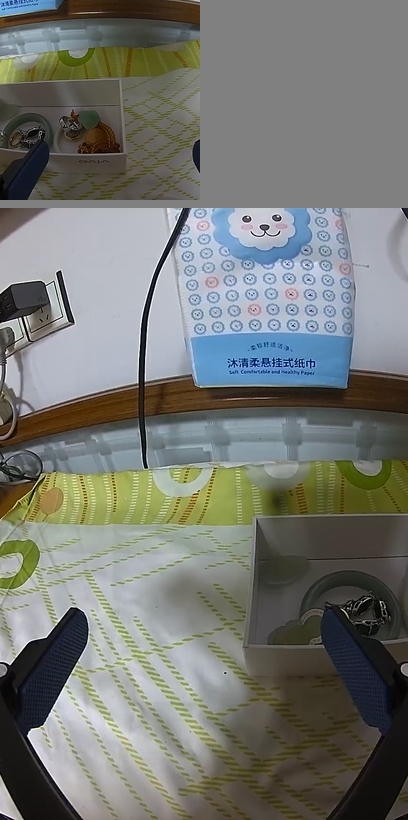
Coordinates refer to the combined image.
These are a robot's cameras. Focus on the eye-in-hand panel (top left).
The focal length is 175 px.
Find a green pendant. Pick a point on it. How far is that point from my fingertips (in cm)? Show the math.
Where the fingertips would meet: pixel (121, 141), depth: about 12.9 cm
Green pendant: pixel (91, 118), depth: about 19.6 cm
Ahead = object depth - fingertip depth = 19.6 - 12.9 = 6.7 cm
Right of the fingertips: about -3.4 cm
Down from the fingertips: about -0.7 cm
Distance = sqrt(ahead^2 + right^2 + down^2) = sqrt(6.7^2 + (-3.4)^2 + (-0.7)^2) = 7.5 cm
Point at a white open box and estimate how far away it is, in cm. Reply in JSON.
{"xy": [91, 161], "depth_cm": 14.3}
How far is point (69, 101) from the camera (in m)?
0.220
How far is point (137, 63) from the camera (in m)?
0.286
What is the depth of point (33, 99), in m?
0.215
